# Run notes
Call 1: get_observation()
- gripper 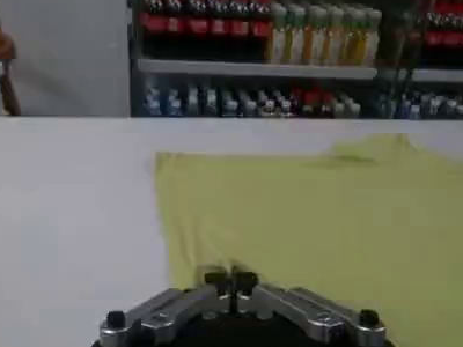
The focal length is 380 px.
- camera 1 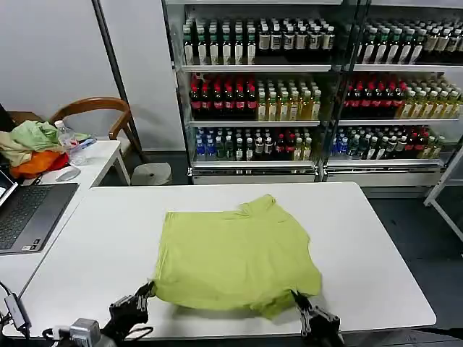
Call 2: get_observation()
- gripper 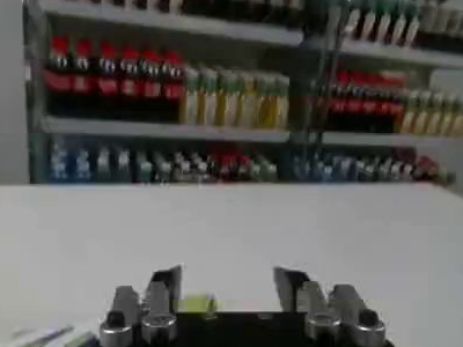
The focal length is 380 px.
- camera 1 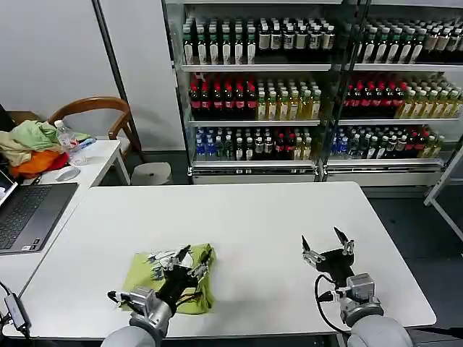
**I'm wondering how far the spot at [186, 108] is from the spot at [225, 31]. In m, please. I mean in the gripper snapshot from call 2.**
about 0.290 meters

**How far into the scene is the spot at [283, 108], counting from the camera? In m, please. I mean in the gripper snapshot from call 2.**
about 1.486 meters

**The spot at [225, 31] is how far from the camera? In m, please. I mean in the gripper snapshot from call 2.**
about 1.304 meters

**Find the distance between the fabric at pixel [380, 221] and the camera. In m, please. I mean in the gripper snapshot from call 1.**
about 0.446 meters

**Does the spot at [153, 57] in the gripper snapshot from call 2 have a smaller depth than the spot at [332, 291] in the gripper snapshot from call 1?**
no

